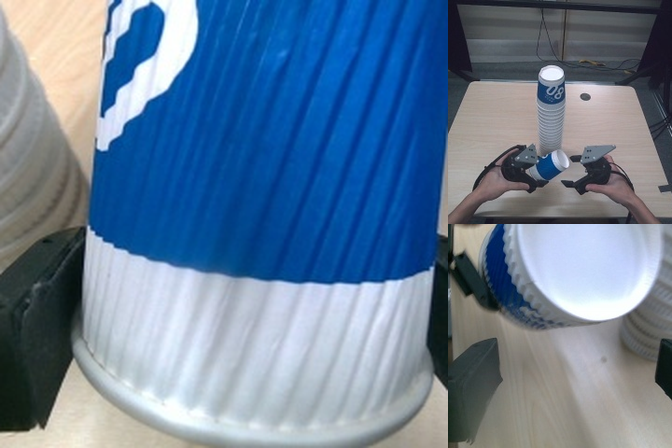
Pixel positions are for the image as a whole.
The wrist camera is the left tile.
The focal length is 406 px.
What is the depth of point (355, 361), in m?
0.06
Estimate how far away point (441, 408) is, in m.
0.16
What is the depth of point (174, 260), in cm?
6.1
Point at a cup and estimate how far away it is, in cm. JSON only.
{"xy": [262, 232], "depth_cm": 5.7}
